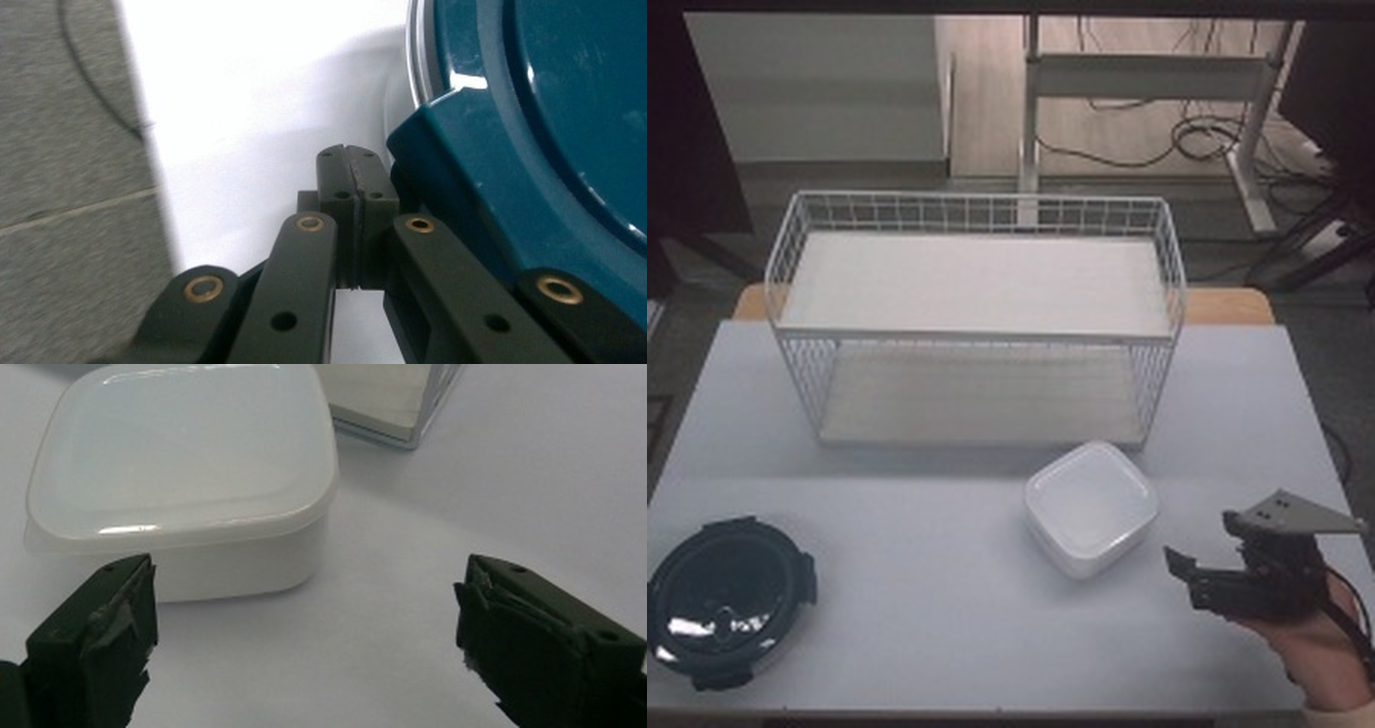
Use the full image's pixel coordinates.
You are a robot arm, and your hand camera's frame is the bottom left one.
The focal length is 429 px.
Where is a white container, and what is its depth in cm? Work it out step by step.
Position in the image: (183, 468)
Endpoints: (27, 490), (338, 464)
Size in pixels = √((338 - 27)² + (490 - 464)²) = 312 px
Real size ≈ 12.4 cm
Depth = focal length · real size / size in pixels = 429 · 12.4 / 312 = 17.1 cm
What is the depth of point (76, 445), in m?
0.184
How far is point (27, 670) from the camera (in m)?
0.066
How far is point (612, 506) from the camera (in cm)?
22.5
